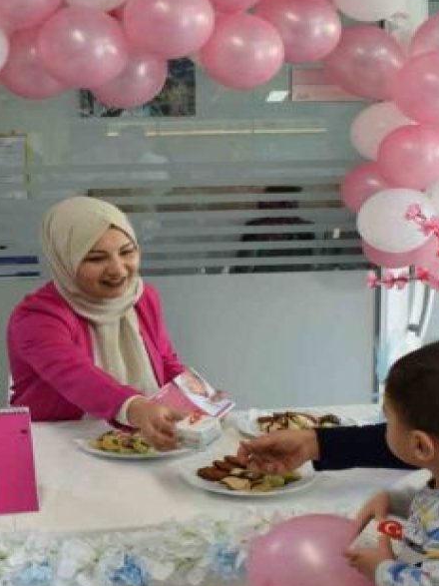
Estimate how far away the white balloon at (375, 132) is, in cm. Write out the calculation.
Edges: (354, 148), (397, 106)
Actual span ~ 20.8 cm
Apparent span = sqrt((397 - 354)**2 + (148 - 106)**2) = 60 px
Focal length ~ 910 px
Distance = focal length * actual span / apparent span = 910 * 20.8 / 60 = 315.5 cm
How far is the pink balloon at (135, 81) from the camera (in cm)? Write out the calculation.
Edges: (108, 107), (163, 58)
Actual span ~ 23.7 cm
Apparent span = sqrt((163 - 108)**2 + (107 - 58)**2) = 74 px
Distance = focal length * actual span / apparent span = 910 * 23.7 / 74 = 291.4 cm
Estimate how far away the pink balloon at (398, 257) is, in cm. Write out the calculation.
Edges: (363, 254), (423, 256)
Actual span ~ 21.6 cm
Apparent span = sqrt((423 - 363)**2 + (256 - 254)**2) = 60 px
Distance = focal length * actual span / apparent span = 910 * 21.6 / 60 = 327.6 cm
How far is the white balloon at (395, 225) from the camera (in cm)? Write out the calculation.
Edges: (357, 213), (433, 213)
Actual span ~ 25.5 cm
Apparent span = 433 - 357 = 76 px
Distance = focal length * actual span / apparent span = 910 * 25.5 / 76 = 305.3 cm
